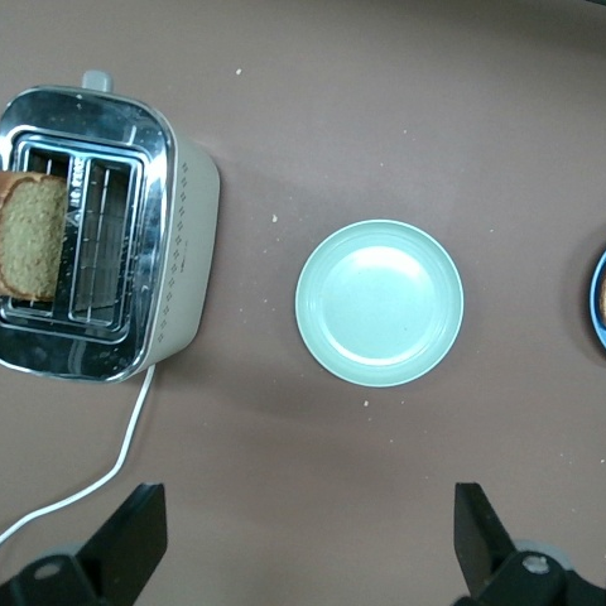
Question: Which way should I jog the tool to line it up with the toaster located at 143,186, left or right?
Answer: Left, judging by the image.

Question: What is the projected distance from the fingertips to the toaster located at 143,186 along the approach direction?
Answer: Close to 25.9cm.

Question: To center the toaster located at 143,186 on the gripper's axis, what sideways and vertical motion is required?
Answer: It's 15.8cm left and 14.3cm up in the gripper's frame.

